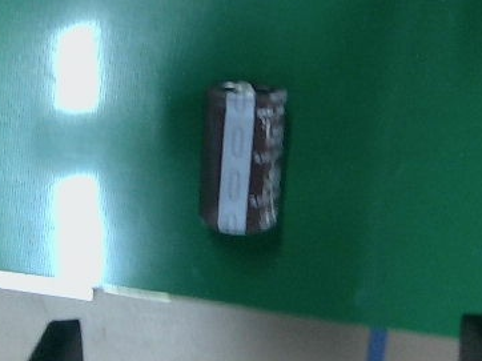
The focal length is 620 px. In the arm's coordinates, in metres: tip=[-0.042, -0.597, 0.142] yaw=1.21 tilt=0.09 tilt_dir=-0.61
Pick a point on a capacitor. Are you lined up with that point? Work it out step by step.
Capacitor: pixel (245, 113)
Where the gripper would land: (254, 218)
Error right in the picture ≈ -0.003 m
Error up in the picture ≈ 0.042 m
Picture right, in the arm's axes = (cos(yaw), sin(yaw)) = (cos(1.21), sin(1.21)) = (0.353, 0.936)
Picture up, in the arm's axes = (-sin(yaw), cos(yaw)) = (-0.936, 0.353)
Move = error right · picture right + error up · picture up = -0.003 · (0.353, 0.936) + 0.042 · (-0.936, 0.353) = (-0.040, 0.012) m
Target = tip + move = (-0.042, -0.597) + (-0.040, 0.012) = (-0.082, -0.585) m
Length of the move = √((-0.040)² + 0.012²) = 0.042 m
Lined up (within 0.02 m)? 0.042 ≥ 0.02, so no
